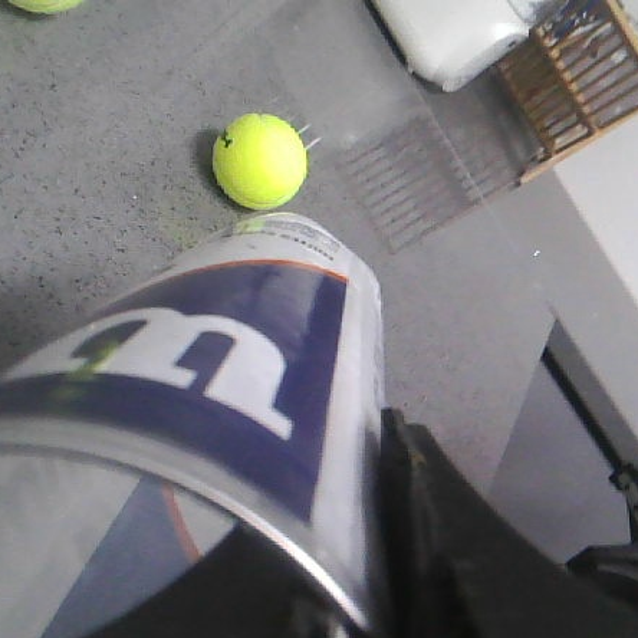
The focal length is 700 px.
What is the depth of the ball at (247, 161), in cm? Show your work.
Real span ~ 6.4 cm
Endpoints: (213, 161), (306, 161)
Span in pixels = 306 - 213 = 93 px
Distance = focal length * real span / span in pixels = 700 * 6.4 / 93 = 48.2 cm
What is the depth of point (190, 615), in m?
0.066
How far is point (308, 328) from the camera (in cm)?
12.9
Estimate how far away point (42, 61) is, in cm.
40.9
